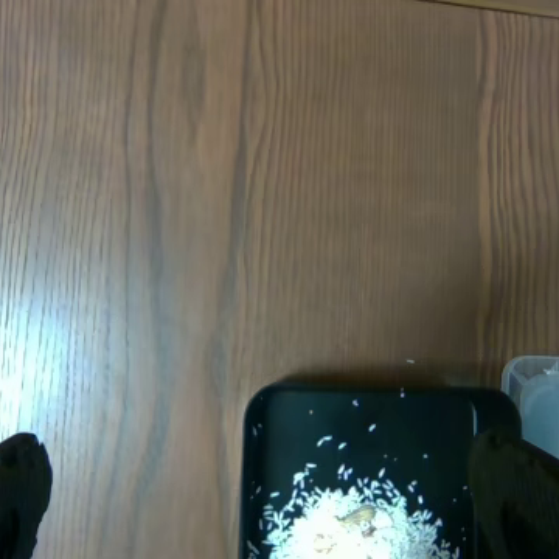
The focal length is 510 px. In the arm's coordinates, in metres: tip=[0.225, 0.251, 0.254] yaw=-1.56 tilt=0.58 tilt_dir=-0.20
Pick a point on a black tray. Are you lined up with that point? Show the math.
Black tray: at (429, 421)
Where the gripper would land: (200, 369)
Gap right in the image: about 0.169 m
Gap up in the image: about -0.037 m
Image right, in the arm's axes = (cos(yaw), sin(yaw)) = (cos(-1.56), sin(-1.56)) = (0.011, -1.000)
Image up, in the arm's axes = (-sin(yaw), cos(yaw)) = (1.000, 0.011)
Move = gap right * image right + gap up * image up = 0.169 * (0.011, -1.000) + (-0.037) * (1.000, 0.011) = (-0.035, -0.169) m
New position = tip + move = (0.225, 0.251) + (-0.035, -0.169) = (0.190, 0.082) m
Distance to move = sqrt((-0.035)^2 + (-0.169)^2) = 0.173 m
Lined up (within 0.02 m)? 0.173 >= 0.02, so no
